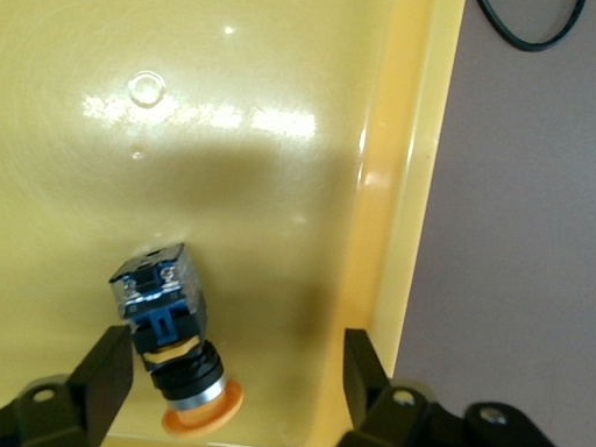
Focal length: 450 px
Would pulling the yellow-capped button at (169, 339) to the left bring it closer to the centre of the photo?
no
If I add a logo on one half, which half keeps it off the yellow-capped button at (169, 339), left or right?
right
